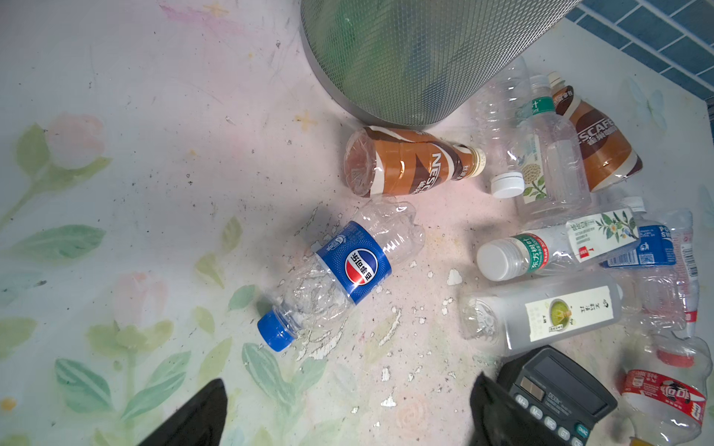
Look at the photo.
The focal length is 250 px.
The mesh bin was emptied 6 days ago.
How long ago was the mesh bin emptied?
6 days ago
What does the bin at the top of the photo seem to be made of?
Dark metal mesh
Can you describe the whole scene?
Several empty plastic drink bottles lie on a pale surface printed with flowers and leaves, most of them gathered on the right. A mesh bin stands at the top, and a dark device with buttons sits near the bottom right. Two dark gripper fingers show at the bottom edge.
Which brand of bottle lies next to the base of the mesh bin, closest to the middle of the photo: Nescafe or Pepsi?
Nescafe
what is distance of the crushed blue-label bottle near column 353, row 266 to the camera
Looks like 198 millimetres.
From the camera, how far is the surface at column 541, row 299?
Estimated at 247 millimetres.
